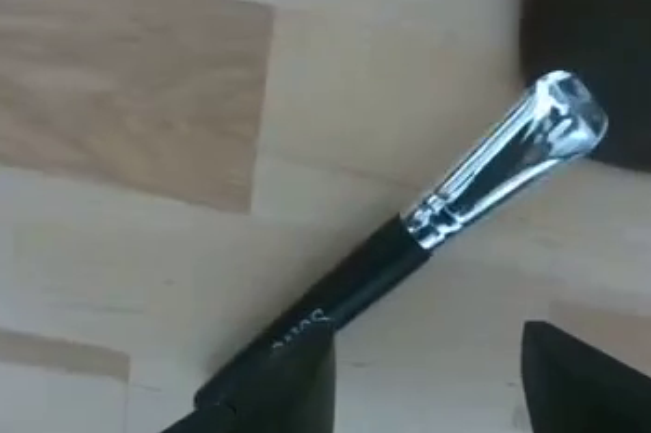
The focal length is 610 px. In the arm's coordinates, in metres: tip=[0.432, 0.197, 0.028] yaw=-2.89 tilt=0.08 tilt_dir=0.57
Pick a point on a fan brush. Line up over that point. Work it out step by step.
Fan brush: at (491, 199)
Spot straight below the gripper: (428, 268)
Gap right in the picture ≈ 0.011 m
Gap up in the picture ≈ 0.020 m
Picture right, in the arm's axes = (cos(yaw), sin(yaw)) = (cos(-2.89), sin(-2.89)) = (-0.969, -0.249)
Picture up, in the arm's axes = (-sin(yaw), cos(yaw)) = (0.249, -0.969)
Move = gap right · picture right + gap up · picture up = 0.011 · (-0.969, -0.249) + 0.020 · (0.249, -0.969) = (-0.006, -0.022) m
Target = tip + move = (0.432, 0.197) + (-0.006, -0.022) = (0.426, 0.175) m
Distance to move = √((-0.006)² + (-0.022)²) = 0.023 m
Lined up before moving (within 0.02 m)? 0.023 ≥ 0.02, so no
